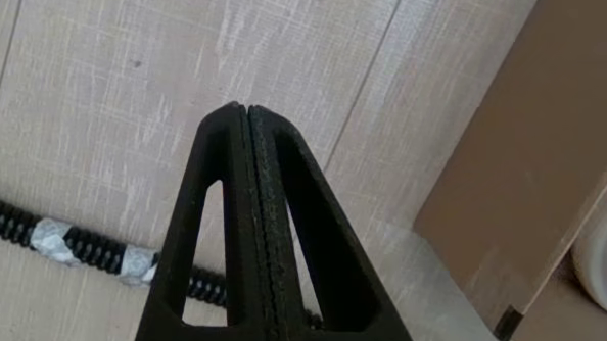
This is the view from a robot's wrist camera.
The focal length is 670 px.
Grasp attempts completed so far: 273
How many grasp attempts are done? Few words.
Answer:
273 grasp attempts
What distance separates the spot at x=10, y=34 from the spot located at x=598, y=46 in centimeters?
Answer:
about 31.4 centimeters
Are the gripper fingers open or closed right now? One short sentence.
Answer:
The gripper is closed, with its fingertips together.
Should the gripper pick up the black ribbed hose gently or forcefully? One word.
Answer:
Gently
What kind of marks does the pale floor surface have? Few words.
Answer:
Fine whitish streaks and scratch-like lines
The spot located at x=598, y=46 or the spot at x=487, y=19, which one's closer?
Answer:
the spot located at x=598, y=46
